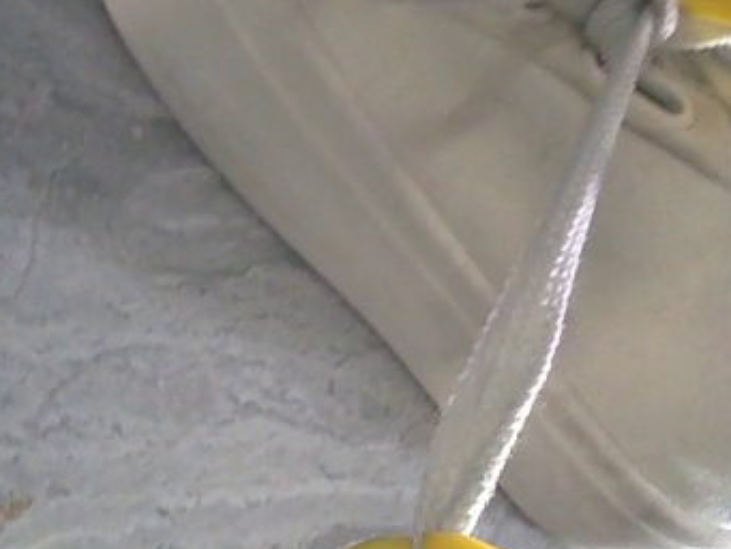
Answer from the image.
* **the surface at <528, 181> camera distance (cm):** 15.3
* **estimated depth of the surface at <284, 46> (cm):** 15.0
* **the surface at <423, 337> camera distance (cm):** 18.3
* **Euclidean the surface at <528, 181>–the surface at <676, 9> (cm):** 3.9
